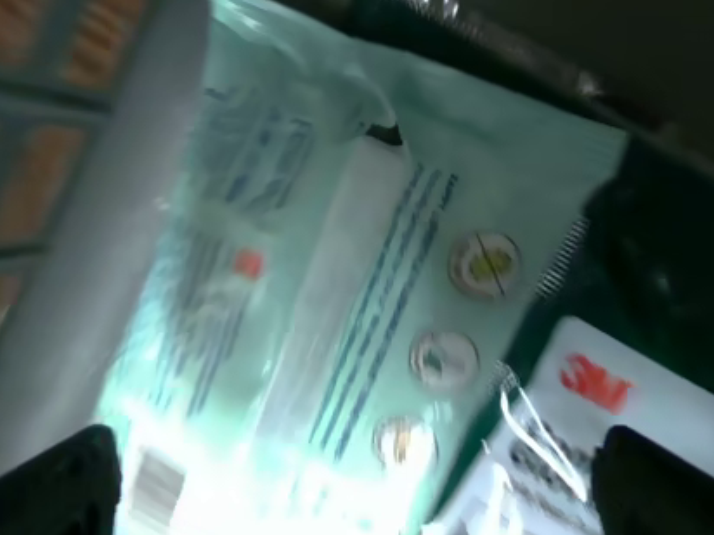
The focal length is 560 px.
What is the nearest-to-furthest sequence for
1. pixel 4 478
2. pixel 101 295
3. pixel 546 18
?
1. pixel 4 478
2. pixel 546 18
3. pixel 101 295

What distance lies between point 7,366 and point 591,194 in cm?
14.1

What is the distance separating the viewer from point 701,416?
4.69 inches

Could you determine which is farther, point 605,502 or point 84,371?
point 84,371

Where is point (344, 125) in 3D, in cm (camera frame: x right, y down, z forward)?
(-0.3, -3.0, 11.9)

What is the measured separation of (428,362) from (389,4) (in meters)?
0.077

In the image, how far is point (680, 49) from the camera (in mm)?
111

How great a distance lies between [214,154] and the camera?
0.416ft

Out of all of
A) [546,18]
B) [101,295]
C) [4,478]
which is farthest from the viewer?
[101,295]

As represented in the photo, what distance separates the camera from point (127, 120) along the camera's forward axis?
4.77 inches

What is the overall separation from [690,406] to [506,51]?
3.31 inches

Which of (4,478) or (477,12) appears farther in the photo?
(477,12)

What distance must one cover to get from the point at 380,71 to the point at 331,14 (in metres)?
0.016

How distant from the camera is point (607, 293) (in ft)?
0.386

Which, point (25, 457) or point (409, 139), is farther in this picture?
point (25, 457)

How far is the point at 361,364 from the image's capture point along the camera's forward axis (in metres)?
0.125

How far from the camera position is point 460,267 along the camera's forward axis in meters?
0.119

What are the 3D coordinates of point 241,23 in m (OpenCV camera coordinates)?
(-0.025, -0.052, 0.118)

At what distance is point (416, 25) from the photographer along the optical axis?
0.382 feet

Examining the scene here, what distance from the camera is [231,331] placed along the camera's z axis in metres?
0.131

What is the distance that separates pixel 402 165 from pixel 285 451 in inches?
2.78

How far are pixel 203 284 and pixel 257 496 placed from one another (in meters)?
0.052

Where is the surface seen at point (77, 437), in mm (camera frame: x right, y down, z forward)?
(-43, 26, 85)
